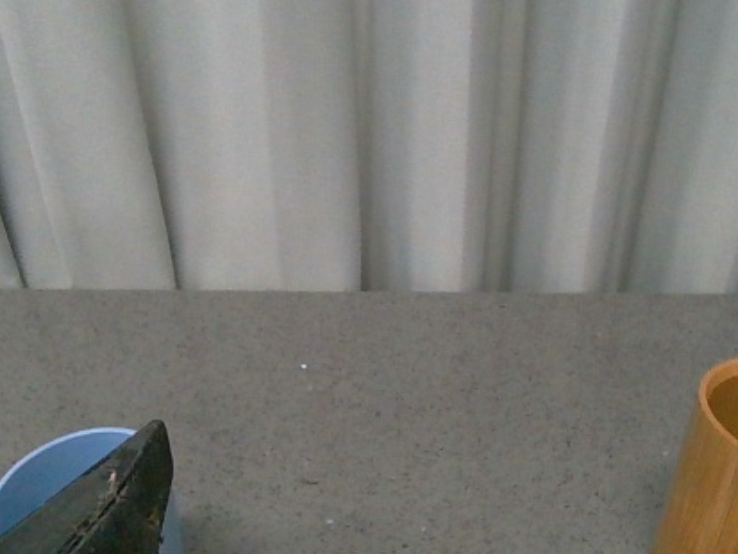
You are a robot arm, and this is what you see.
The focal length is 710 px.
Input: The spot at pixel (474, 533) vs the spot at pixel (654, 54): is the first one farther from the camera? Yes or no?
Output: No
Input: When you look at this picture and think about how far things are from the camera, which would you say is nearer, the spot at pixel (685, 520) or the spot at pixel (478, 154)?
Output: spot at pixel (685, 520)
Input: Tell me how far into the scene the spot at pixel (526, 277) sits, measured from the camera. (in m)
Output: 0.679
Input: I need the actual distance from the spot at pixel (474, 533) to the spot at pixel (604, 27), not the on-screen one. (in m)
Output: 0.386
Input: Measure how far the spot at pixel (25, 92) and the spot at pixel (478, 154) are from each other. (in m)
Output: 0.359
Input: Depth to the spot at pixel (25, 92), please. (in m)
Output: 0.551
